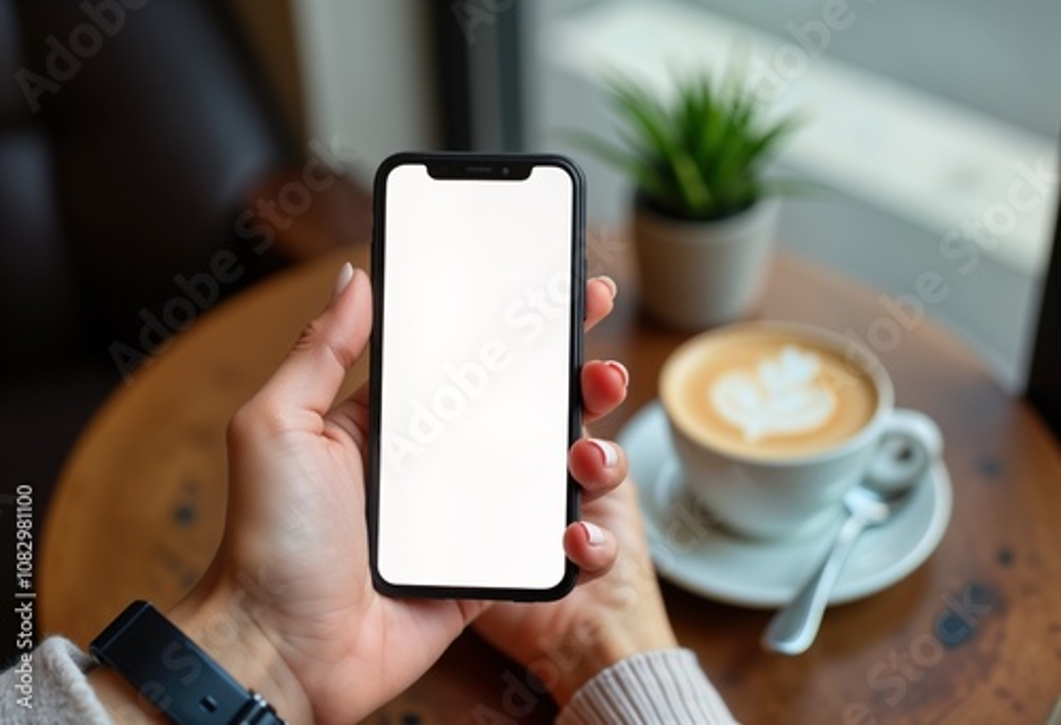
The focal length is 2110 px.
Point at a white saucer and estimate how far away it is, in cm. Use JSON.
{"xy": [767, 560], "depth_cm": 93.2}
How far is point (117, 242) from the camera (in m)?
1.249
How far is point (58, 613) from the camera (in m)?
0.929
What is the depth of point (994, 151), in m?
1.302
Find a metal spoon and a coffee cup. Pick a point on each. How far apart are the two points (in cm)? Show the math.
Metal spoon: pixel (862, 516), depth ~ 93.6 cm
Coffee cup: pixel (779, 422), depth ~ 93.1 cm
Offset across the image ~ 5.6 cm
Depth offset = 93.6 - 93.1 = 0.5 cm
Straight-line distance = sqrt(offset across the image**2 + depth offset**2) = sqrt(5.6**2 + 0.5**2) = 5.6 cm
